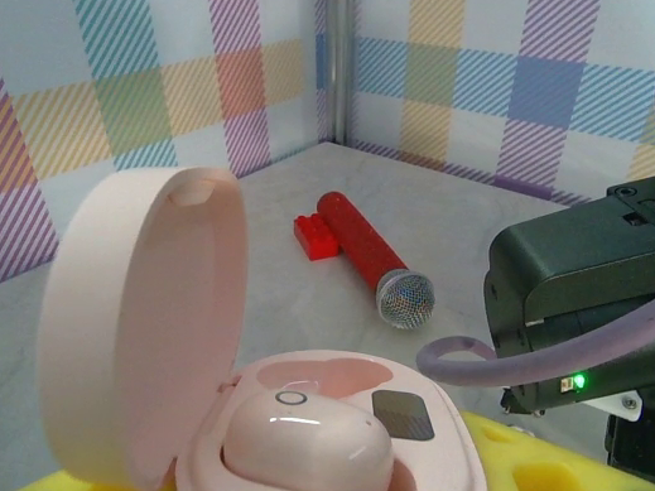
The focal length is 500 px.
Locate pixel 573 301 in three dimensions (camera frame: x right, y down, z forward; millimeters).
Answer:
(81, 18, 162)

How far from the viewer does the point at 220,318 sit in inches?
3.51

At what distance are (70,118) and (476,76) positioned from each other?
0.55 m

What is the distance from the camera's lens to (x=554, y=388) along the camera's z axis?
0.17 metres

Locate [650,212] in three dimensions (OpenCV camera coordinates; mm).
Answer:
(113, -12, 173)

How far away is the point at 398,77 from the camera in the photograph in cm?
81.4

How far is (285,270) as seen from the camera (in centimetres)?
51.7

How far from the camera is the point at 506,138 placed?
0.74m

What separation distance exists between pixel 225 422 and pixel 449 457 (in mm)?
31

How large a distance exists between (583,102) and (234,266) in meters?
0.70

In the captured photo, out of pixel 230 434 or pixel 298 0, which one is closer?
pixel 230 434

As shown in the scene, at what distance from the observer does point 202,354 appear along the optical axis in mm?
81

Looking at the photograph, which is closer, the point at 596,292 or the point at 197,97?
the point at 596,292

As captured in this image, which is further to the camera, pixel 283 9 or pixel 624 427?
pixel 283 9

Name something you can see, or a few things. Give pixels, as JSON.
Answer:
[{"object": "open pink case", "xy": [140, 319]}]

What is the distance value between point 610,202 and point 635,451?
12.7cm

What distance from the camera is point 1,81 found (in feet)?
1.54

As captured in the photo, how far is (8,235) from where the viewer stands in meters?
0.51
